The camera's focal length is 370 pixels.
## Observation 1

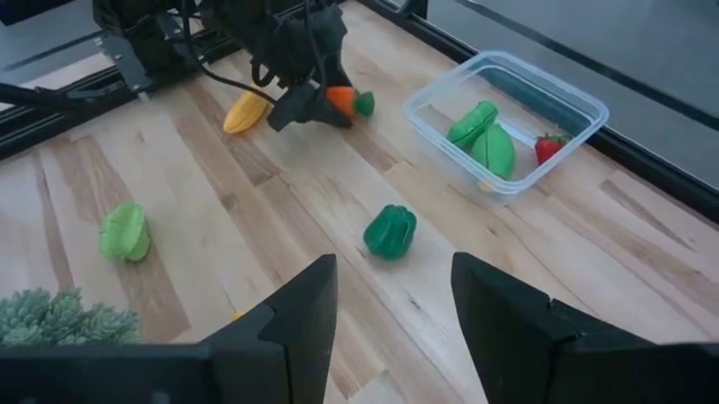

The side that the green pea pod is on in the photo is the right.
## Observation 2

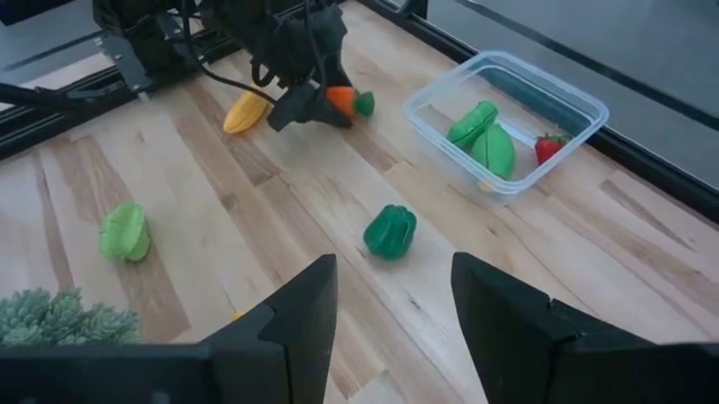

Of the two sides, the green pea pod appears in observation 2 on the right.
